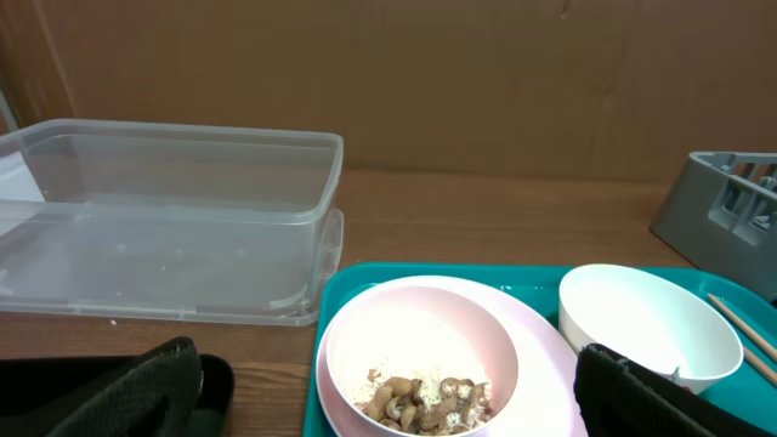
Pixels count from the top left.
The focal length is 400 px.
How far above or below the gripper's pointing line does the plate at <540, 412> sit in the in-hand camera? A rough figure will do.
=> About 16 centimeters down.
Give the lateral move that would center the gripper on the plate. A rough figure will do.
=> Roughly 10 centimeters to the right.
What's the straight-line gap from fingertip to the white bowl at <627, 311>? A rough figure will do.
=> It measures 32 centimeters.
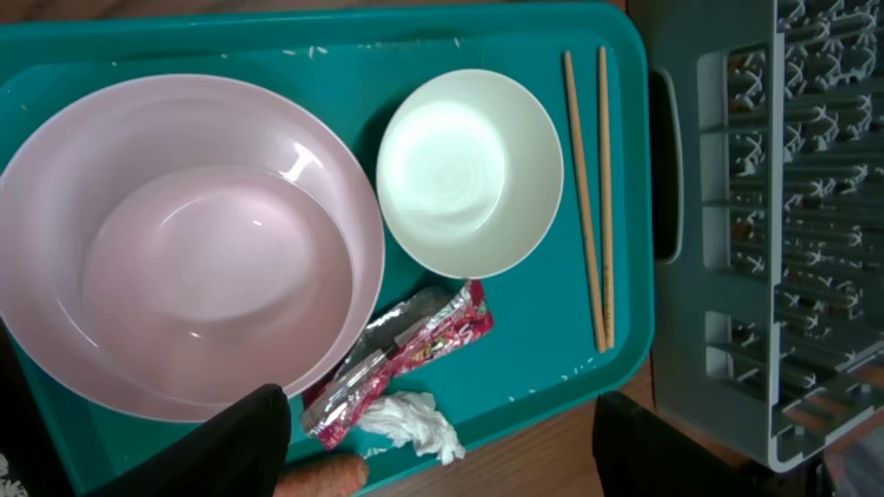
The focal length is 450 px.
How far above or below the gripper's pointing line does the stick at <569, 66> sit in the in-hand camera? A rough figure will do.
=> About 5 centimeters up.
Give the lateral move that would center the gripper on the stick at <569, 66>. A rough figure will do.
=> Roughly 9 centimeters to the right.
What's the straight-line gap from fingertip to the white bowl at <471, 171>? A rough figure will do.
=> It measures 23 centimeters.
